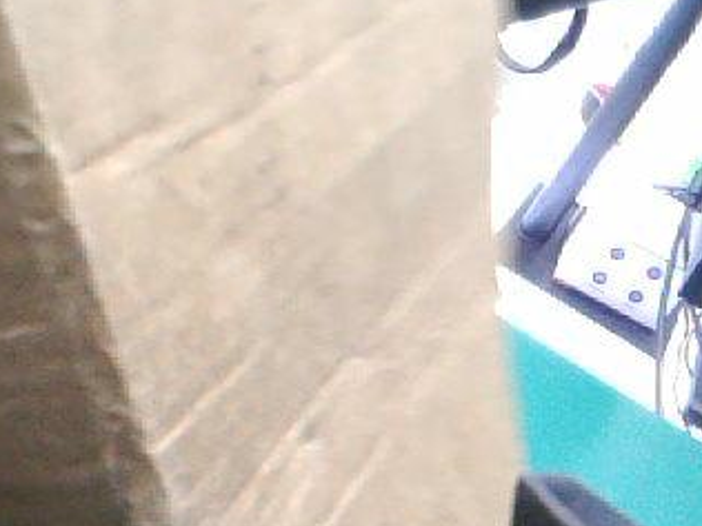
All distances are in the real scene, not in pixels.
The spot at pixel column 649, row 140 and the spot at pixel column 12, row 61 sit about 120 cm from each other.
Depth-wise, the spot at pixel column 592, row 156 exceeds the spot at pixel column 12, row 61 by 101 cm.
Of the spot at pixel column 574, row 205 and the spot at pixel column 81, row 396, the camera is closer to the spot at pixel column 81, row 396.
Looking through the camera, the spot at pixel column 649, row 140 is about 123 cm away.
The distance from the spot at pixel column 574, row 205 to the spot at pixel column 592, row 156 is 6 cm.
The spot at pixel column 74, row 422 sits 11 cm from the camera.
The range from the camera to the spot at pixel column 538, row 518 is 11 cm.
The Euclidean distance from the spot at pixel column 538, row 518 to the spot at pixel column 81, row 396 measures 5 cm.
